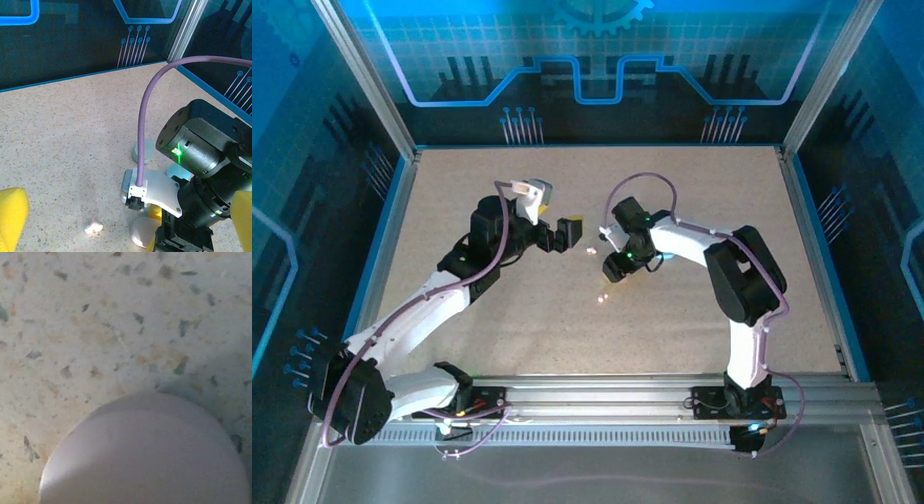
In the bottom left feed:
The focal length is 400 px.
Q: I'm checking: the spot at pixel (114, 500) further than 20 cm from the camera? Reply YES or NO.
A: NO
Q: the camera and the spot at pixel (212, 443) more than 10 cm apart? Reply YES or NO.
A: NO
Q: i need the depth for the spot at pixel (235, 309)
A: 8.5 cm
